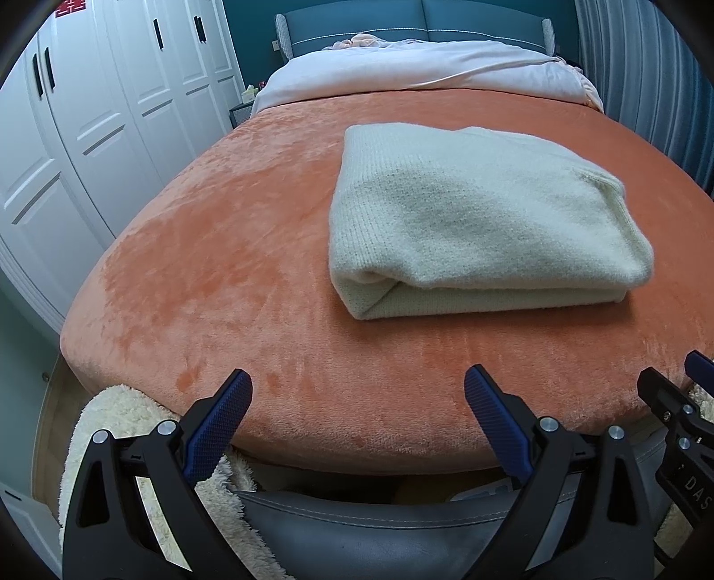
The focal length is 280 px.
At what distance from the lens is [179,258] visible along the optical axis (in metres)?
0.248

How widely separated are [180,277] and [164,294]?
0.023 meters

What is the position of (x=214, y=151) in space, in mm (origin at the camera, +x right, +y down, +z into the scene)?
(-338, -331, 534)

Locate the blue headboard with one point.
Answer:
(415,21)

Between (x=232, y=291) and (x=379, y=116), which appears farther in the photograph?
(x=379, y=116)

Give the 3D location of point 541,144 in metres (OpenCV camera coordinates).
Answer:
(0.185, -0.146, 0.200)

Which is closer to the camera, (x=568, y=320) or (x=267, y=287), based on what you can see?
(x=568, y=320)

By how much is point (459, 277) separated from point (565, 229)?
80 mm

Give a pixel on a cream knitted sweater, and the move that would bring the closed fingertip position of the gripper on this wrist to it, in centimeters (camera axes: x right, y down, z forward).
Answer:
[473,213], offset (6.5, -7.7, 0.7)

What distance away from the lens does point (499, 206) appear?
135 mm

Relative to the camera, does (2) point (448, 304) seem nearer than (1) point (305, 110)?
Yes

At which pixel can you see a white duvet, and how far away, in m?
[424, 66], 0.739 m

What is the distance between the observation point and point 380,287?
156mm

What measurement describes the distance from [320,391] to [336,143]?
1.321ft

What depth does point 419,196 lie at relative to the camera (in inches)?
5.78

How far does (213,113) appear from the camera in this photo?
1302mm

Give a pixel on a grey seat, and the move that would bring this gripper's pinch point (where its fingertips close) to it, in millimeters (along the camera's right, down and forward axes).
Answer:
(379, 526), offset (14, 104, -13)

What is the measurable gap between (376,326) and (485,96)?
3.131 ft

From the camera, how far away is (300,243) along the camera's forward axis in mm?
231

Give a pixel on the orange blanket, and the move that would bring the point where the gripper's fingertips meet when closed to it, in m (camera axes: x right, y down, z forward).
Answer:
(223, 249), offset (-0.129, -0.075, 0.113)

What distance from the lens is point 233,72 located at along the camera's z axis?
1.402 meters

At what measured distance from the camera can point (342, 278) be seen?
0.150 m
